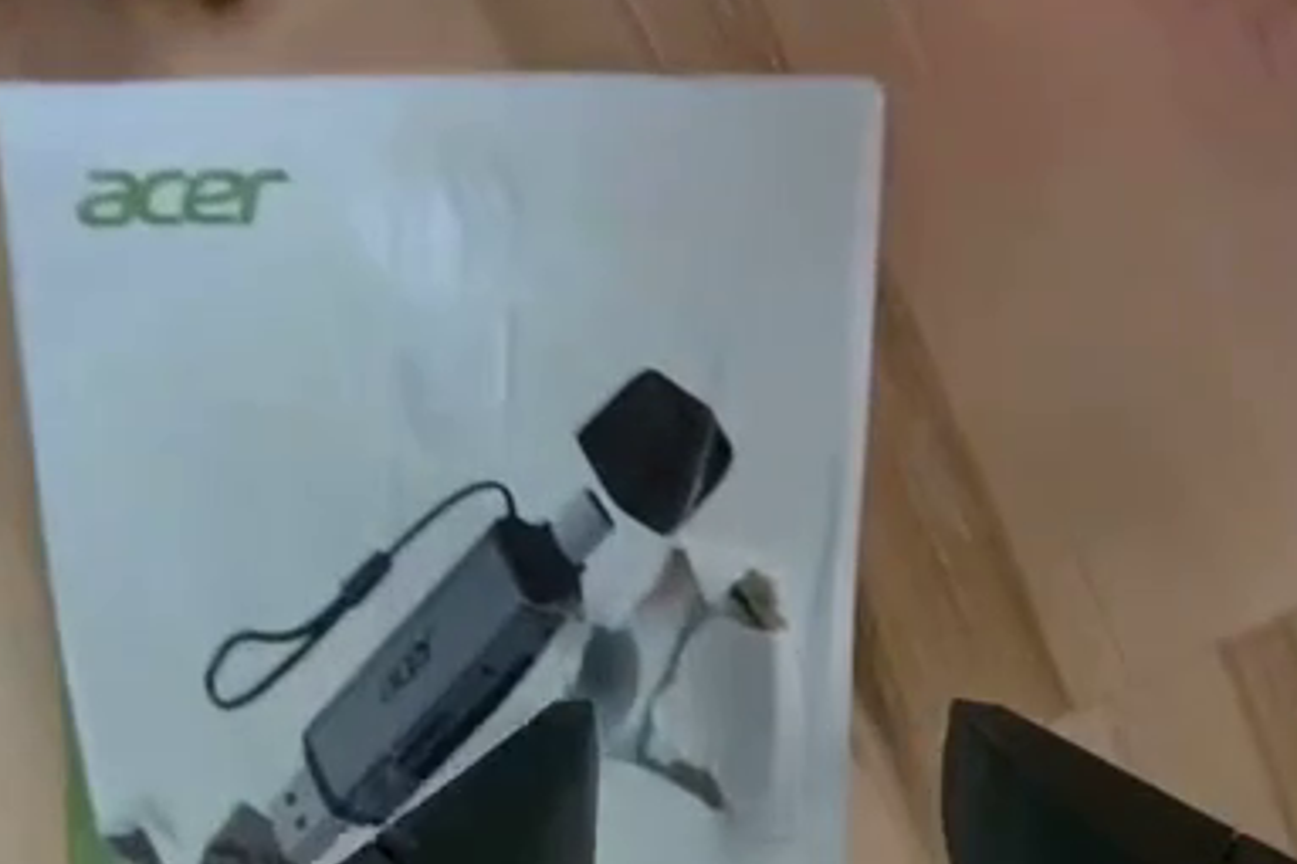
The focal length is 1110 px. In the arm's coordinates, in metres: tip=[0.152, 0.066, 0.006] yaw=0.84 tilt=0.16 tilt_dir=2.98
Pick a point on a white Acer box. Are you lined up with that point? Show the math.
White Acer box: at (445, 320)
Spot straight below the gripper: (790, 695)
Error right in the image ≈ -0.039 m
Error up in the image ≈ 0.042 m
Image right, in the arm's axes = (cos(yaw), sin(yaw)) = (cos(0.84), sin(0.84)) = (0.667, 0.745)
Image up, in the arm's axes = (-sin(yaw), cos(yaw)) = (-0.745, 0.667)
Move = error right * image right + error up * image up = -0.039 * (0.667, 0.745) + 0.042 * (-0.745, 0.667) = (-0.057, -0.001) m
New position = tip + move = (0.152, 0.066) + (-0.057, -0.001) = (0.095, 0.065) m
Distance to move = sqrt((-0.057)^2 + (-0.001)^2) = 0.057 m
Lined up (within 0.02 m)? 0.057 >= 0.02, so no
